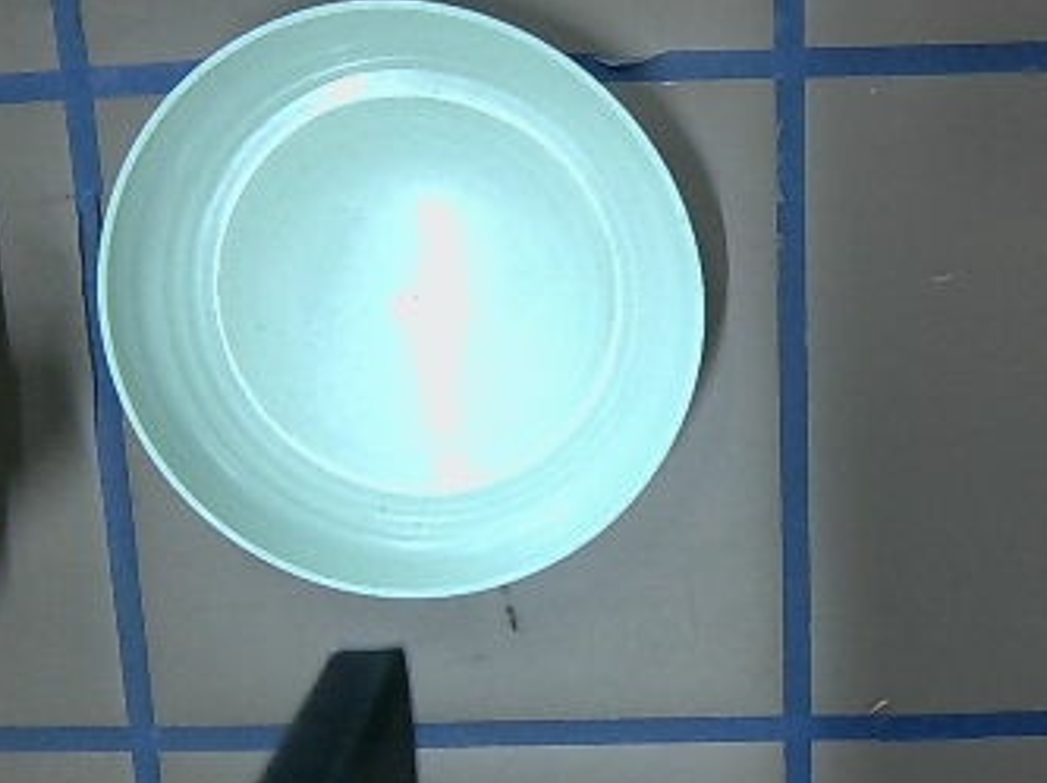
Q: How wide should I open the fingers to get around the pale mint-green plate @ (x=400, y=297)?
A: About 19.6cm
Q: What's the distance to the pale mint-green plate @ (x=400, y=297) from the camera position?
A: About 49.5cm
